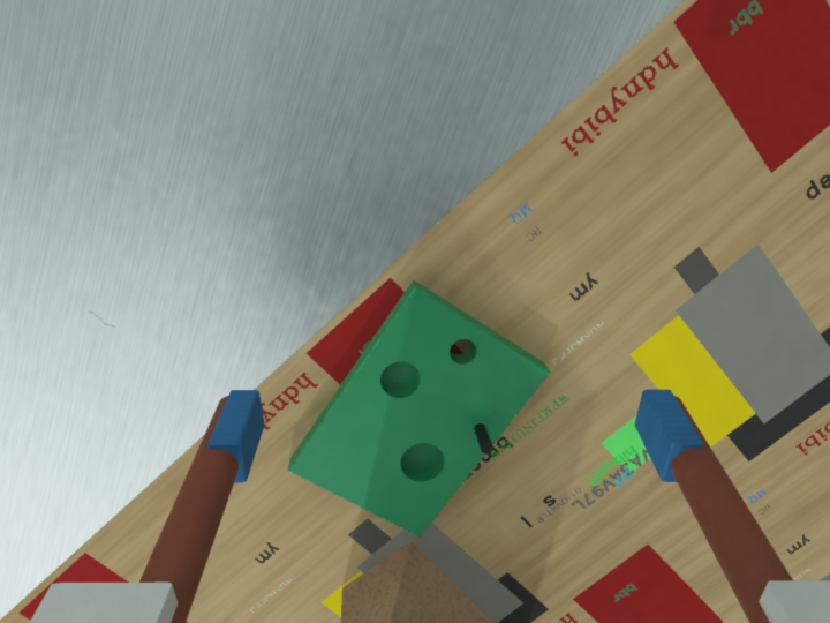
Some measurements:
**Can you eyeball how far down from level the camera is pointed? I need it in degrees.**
~70°

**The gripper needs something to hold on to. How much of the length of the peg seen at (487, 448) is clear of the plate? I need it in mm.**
~12 millimeters

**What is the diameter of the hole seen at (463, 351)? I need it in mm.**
~9 millimeters

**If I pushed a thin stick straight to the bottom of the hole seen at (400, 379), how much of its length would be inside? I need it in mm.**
~6 millimeters

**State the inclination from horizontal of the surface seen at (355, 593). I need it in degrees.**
~90°

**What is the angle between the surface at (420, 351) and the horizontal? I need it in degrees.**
~0°

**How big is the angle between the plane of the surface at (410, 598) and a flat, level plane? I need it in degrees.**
~68°

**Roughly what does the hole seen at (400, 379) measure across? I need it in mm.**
~13 millimeters

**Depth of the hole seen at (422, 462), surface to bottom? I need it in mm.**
~6 millimeters

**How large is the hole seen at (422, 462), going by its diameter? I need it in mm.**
~15 millimeters

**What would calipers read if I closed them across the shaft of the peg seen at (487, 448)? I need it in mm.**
~4 millimeters

